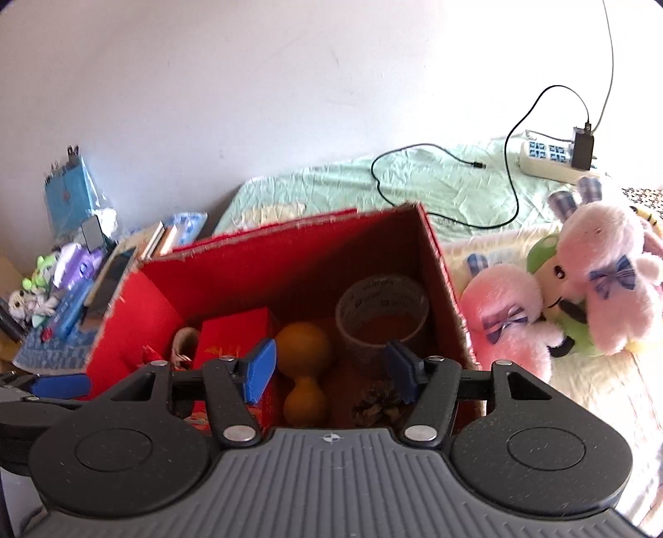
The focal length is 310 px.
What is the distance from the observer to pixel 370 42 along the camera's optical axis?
0.47 m

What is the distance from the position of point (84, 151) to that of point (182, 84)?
15.05 inches

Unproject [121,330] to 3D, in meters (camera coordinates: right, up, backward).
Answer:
(-0.211, -0.063, -0.248)

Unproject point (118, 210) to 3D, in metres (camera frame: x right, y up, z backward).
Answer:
(-0.636, 0.169, -0.739)

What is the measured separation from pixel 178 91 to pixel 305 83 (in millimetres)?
283

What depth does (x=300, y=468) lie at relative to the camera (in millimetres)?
47

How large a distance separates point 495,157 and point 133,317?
645 millimetres

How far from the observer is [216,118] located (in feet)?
1.90

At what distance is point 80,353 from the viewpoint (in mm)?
417

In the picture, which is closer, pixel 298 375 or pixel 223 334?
pixel 298 375

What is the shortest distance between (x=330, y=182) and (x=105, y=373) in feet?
1.63

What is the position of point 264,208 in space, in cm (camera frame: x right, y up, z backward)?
(-13.2, 11.3, -57.0)

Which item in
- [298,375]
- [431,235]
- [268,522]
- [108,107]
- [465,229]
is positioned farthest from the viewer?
[108,107]

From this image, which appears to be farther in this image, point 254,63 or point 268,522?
point 254,63

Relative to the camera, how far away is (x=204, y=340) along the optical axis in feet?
0.99

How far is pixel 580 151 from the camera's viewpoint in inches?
14.39

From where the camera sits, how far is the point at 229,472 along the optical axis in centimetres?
4.4

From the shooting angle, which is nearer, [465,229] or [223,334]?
[223,334]

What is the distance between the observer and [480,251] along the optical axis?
359 millimetres

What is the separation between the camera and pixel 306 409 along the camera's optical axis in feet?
0.78

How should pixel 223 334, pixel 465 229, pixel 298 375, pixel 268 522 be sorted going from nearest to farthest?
pixel 268 522, pixel 298 375, pixel 223 334, pixel 465 229

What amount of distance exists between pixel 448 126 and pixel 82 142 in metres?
0.93

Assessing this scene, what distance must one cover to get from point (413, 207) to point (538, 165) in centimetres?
38.0
